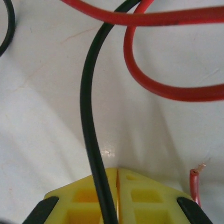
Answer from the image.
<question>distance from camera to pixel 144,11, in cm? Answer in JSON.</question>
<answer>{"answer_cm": 7.3}</answer>
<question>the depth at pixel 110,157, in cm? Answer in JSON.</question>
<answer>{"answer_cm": 9.3}</answer>
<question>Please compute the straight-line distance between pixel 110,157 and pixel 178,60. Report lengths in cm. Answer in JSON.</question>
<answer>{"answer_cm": 5.5}</answer>
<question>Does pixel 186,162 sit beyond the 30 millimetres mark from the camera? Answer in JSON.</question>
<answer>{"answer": true}</answer>
